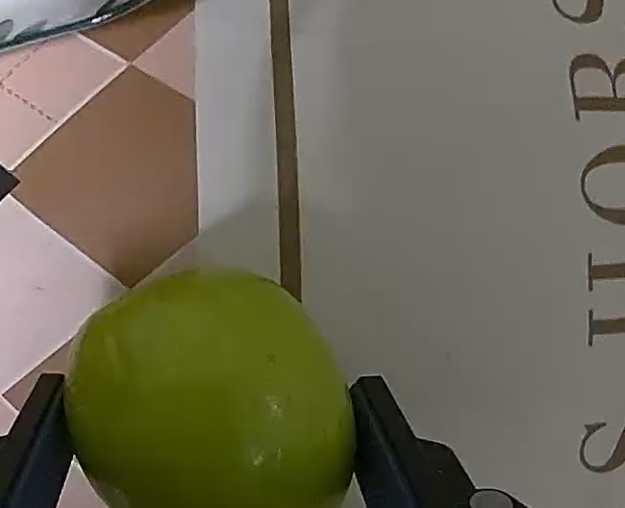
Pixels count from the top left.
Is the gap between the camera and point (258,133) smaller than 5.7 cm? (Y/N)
N
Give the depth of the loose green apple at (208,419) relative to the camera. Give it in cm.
9 cm
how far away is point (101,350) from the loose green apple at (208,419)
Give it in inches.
1 in
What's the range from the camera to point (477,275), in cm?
14 cm
